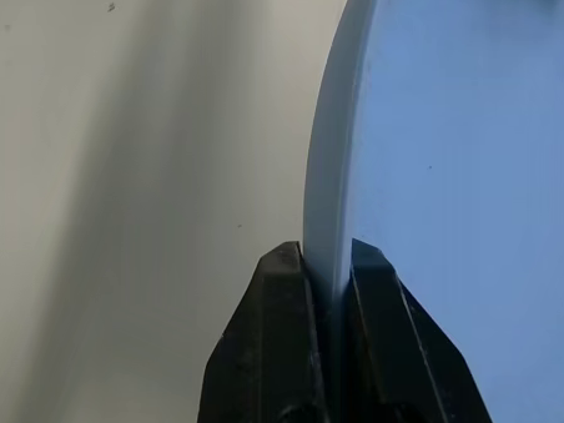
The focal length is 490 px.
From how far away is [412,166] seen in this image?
117 millimetres

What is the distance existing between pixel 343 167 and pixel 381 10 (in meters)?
0.024

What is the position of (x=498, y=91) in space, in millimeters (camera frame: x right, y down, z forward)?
(60, -33, 138)

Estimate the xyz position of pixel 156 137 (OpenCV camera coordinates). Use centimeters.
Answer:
(-5.2, -3.0, 20.2)

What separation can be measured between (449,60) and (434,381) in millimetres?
86

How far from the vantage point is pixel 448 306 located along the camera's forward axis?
0.132m

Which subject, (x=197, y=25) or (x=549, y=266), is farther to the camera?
(x=197, y=25)

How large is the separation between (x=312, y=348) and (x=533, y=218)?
0.399 feet

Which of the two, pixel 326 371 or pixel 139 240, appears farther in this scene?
pixel 139 240

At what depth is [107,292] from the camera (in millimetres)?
175

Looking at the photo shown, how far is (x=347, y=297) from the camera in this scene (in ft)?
0.243

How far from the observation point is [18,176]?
0.505 feet

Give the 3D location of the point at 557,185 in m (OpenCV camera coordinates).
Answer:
(0.092, -0.009, 0.167)

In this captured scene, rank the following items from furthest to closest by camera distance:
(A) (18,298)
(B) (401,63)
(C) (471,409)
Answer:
(A) (18,298) → (B) (401,63) → (C) (471,409)

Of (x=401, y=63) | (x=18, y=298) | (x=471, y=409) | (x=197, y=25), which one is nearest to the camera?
(x=471, y=409)

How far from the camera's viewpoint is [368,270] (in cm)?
7.6

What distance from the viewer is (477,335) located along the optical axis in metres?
0.145

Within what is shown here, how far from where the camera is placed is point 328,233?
0.246 feet

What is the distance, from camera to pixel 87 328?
16.7 cm

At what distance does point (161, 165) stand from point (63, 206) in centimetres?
4.8

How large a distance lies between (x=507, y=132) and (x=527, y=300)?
2.21 inches

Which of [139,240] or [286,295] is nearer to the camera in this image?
[286,295]

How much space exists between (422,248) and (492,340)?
0.051 metres
